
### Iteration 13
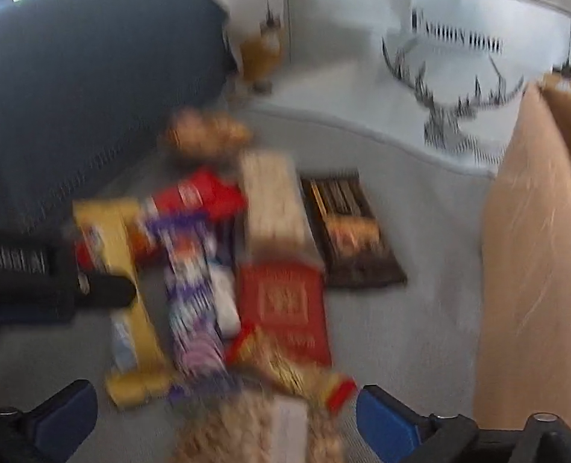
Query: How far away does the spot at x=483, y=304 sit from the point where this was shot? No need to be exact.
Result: Approximately 289 millimetres.
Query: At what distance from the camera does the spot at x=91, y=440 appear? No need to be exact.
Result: Approximately 195 millimetres.
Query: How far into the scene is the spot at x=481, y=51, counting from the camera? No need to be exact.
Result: Approximately 517 millimetres.

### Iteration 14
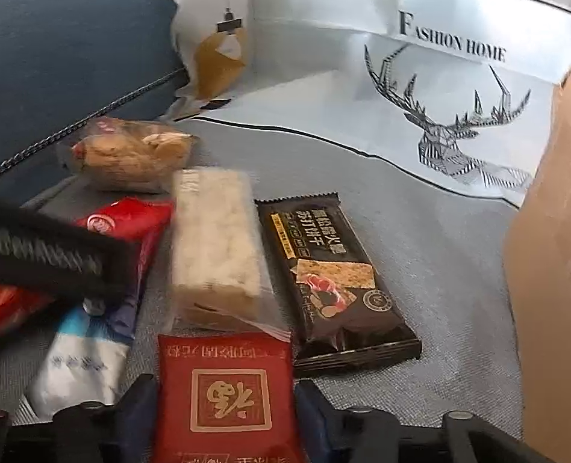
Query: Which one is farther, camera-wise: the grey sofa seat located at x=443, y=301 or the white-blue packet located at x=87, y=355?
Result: The grey sofa seat.

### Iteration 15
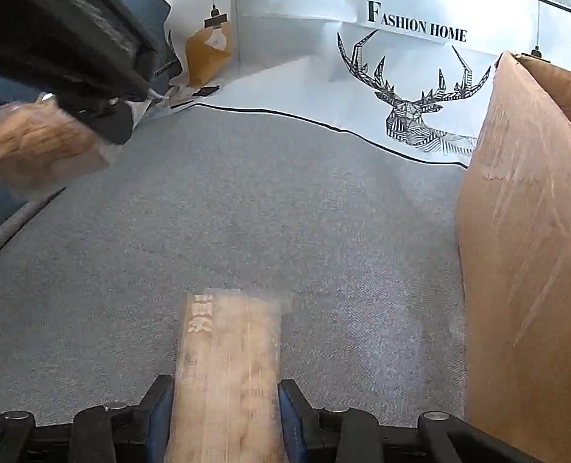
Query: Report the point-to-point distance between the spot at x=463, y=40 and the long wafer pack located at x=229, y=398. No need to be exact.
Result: Approximately 527 millimetres.
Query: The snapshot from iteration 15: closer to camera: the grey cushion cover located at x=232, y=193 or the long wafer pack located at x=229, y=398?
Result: The long wafer pack.
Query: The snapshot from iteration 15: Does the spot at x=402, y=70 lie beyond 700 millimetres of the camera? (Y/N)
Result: N.
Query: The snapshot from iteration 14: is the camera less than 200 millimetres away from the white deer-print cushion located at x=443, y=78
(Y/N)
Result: N.
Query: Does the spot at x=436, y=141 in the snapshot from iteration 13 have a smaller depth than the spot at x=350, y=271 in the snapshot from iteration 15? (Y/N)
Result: N.
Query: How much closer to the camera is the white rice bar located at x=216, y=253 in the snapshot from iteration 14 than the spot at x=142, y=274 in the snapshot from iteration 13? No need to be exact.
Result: 92 millimetres.
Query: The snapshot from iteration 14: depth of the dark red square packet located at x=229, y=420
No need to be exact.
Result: Approximately 110 millimetres.
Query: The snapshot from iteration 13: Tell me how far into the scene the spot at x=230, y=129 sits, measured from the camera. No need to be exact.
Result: Approximately 374 millimetres.
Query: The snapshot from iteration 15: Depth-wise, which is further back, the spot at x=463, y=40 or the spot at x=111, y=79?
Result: The spot at x=463, y=40.
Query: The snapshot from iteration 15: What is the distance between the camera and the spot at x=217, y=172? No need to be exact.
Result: Approximately 340 millimetres.
